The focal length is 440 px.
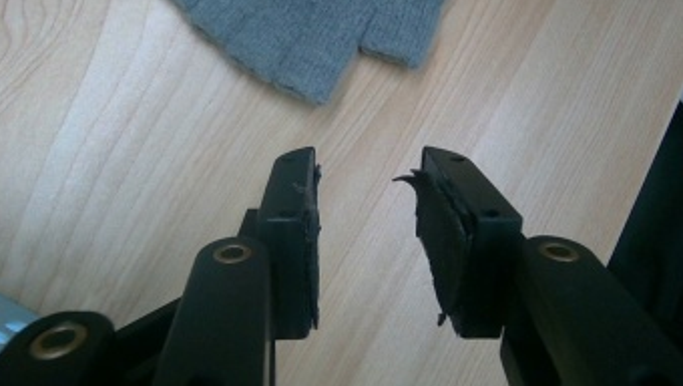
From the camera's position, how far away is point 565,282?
67 mm

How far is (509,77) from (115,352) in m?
0.201

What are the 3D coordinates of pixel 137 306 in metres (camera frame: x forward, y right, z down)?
(0.173, -0.081, 0.045)

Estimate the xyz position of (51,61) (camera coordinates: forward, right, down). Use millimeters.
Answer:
(179, -120, -55)

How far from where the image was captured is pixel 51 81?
7.02 inches

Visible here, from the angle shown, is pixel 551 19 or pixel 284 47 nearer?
pixel 284 47

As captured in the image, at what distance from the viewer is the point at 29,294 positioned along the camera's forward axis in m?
0.168

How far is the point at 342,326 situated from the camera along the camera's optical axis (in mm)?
184

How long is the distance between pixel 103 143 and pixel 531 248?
0.555ft

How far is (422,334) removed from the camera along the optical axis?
0.189 metres

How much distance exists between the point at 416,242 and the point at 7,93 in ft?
0.594

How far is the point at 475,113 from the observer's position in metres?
0.204

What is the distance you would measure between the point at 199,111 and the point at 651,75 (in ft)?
0.731

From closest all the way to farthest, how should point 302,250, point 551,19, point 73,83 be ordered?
point 302,250 → point 73,83 → point 551,19

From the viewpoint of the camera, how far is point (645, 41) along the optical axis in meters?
0.223

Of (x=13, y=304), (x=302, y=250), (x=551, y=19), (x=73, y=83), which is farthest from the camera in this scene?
(x=551, y=19)

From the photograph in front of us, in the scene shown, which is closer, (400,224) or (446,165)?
(446,165)

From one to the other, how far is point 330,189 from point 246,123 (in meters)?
0.046

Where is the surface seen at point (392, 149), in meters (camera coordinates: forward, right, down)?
(0.196, 0.023, -0.019)

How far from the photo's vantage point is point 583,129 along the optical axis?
8.33 inches

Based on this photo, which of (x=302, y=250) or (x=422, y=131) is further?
(x=422, y=131)

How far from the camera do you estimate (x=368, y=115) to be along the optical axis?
0.643 ft

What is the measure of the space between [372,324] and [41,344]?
144 mm
